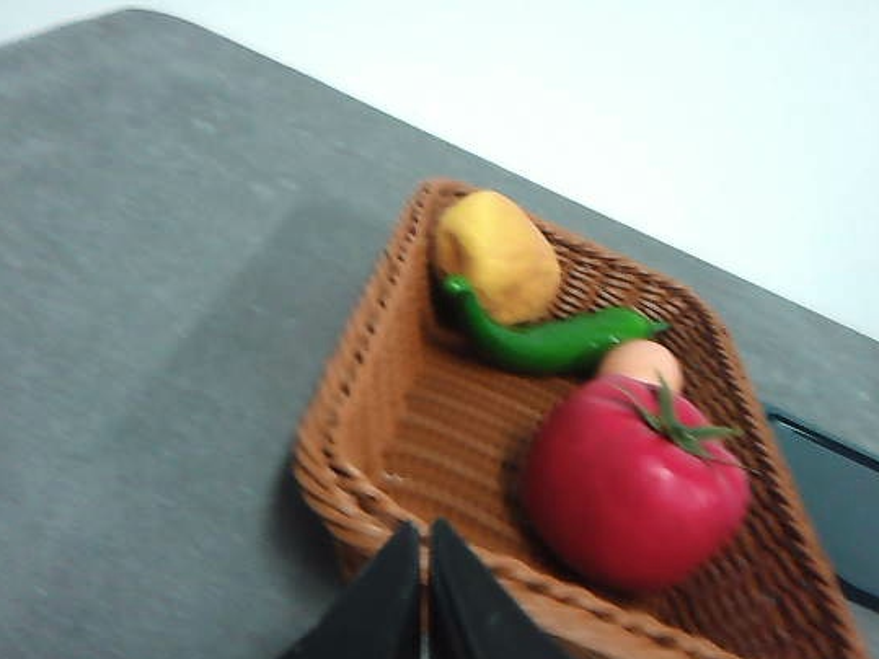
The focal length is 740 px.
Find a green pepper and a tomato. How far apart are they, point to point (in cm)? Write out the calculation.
Green pepper: pixel (552, 338), depth ≈ 39.3 cm
Tomato: pixel (633, 482), depth ≈ 25.2 cm
Gap across the image ≈ 5.4 cm
Depth gap = 39.3 − 25.2 = 14.1 cm
Total distance = √(gap across the image² + depth gap²) = √(5.4² + 14.1²) = 15.1 cm
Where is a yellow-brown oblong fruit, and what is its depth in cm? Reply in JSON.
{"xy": [498, 256], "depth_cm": 35.7}
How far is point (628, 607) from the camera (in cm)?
29.5
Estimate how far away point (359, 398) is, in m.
0.243
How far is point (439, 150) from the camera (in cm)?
68.5
